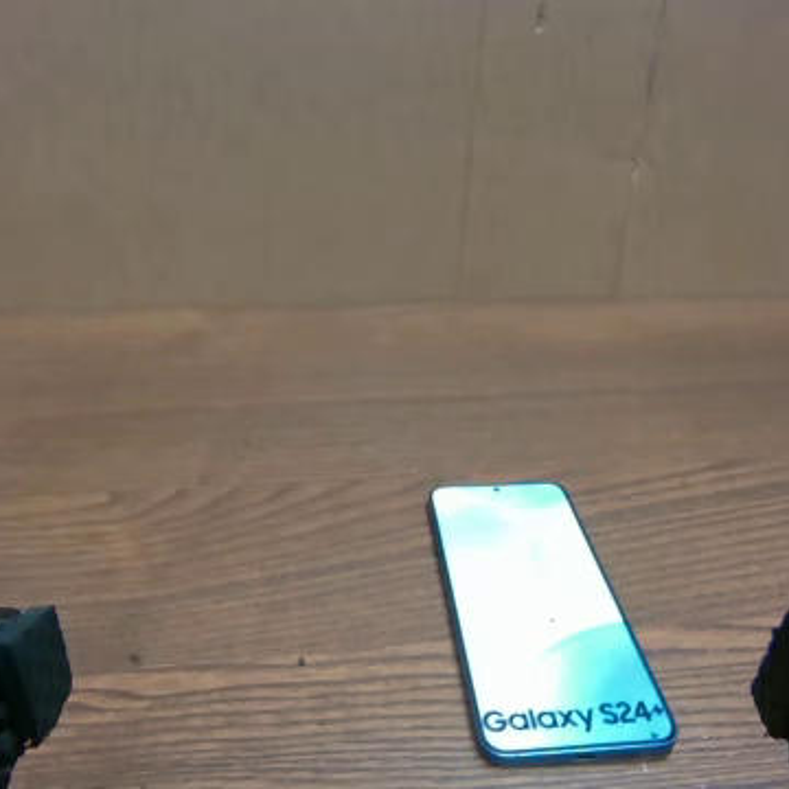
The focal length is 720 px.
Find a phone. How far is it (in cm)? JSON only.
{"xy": [568, 702], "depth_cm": 27.4}
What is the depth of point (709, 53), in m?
0.565
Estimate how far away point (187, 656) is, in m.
0.296
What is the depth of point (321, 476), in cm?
40.7
